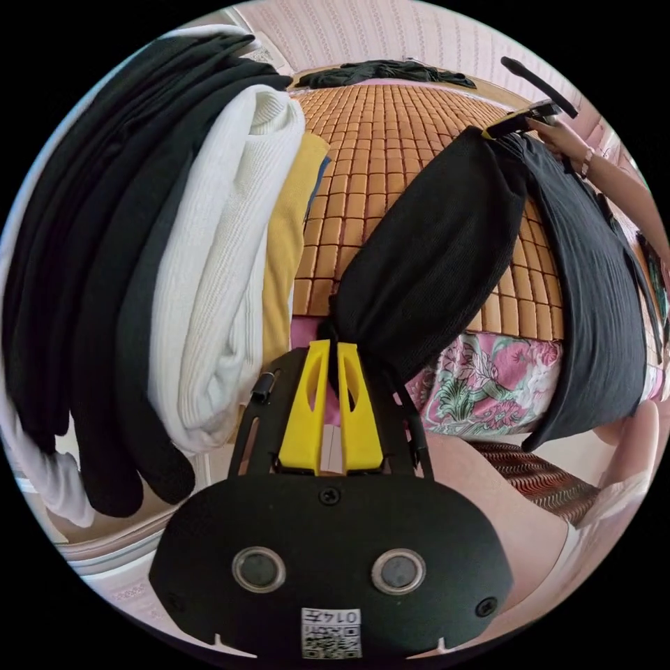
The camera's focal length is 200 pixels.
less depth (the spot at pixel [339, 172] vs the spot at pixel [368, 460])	spot at pixel [368, 460]
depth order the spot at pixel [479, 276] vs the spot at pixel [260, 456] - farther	spot at pixel [479, 276]
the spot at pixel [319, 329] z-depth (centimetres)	19
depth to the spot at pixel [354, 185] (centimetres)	20
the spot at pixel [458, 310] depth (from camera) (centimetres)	16
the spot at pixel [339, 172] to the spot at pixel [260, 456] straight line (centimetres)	31
